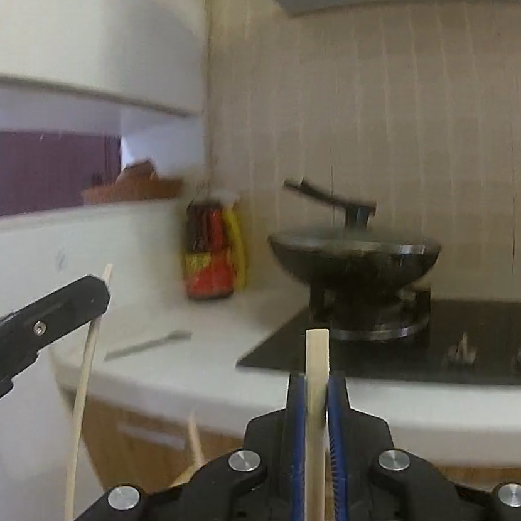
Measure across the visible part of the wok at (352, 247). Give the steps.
Real size ≈ 23.3 cm
Endpoints: (293, 228), (426, 272)
Size in the image = √((426 - 293)² + (272 - 228)²) = 140 px
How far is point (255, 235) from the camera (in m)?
1.039
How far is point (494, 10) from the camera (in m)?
0.699
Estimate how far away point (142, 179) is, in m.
0.879
